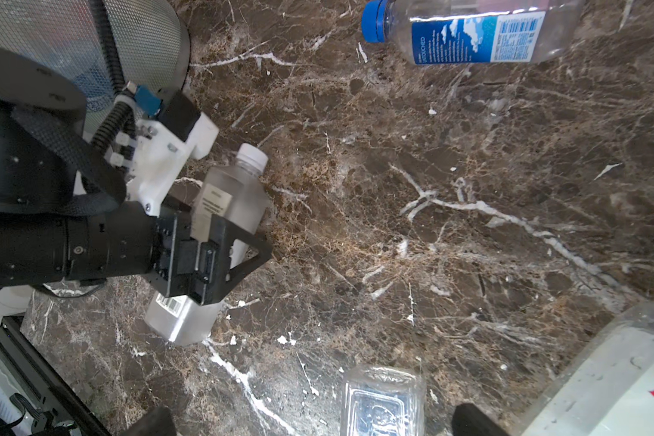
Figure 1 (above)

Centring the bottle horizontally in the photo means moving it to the left.
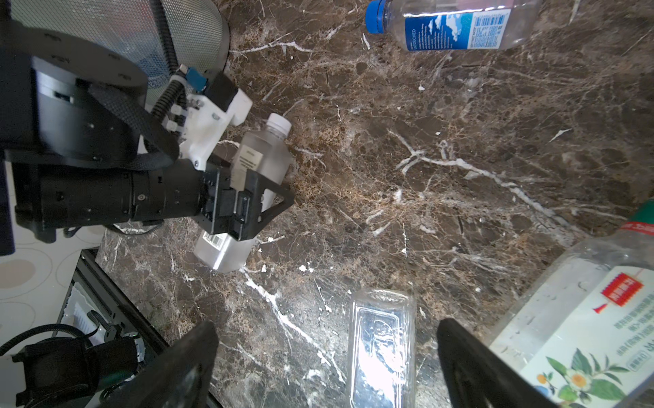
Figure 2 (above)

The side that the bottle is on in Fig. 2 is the right.
